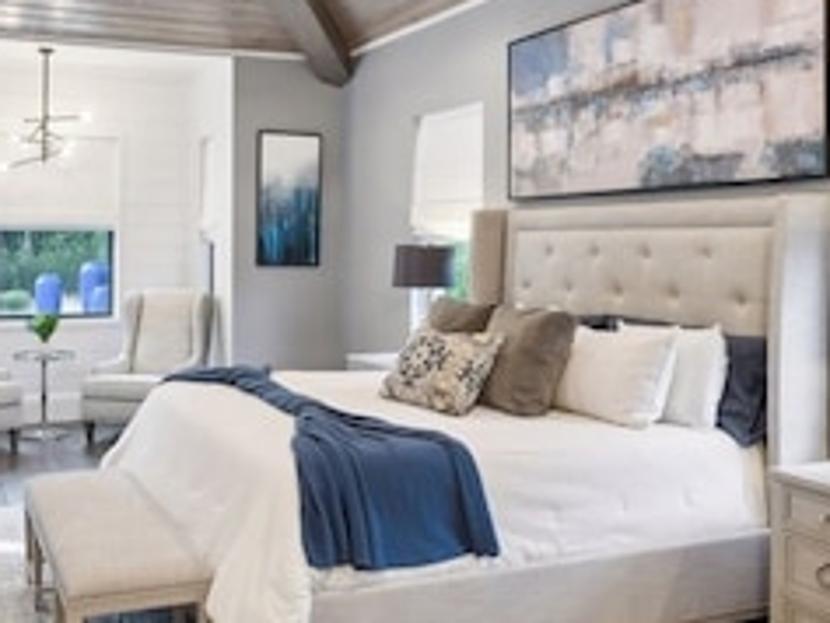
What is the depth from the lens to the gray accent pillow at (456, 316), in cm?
464.1
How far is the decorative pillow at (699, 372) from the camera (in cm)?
366.4
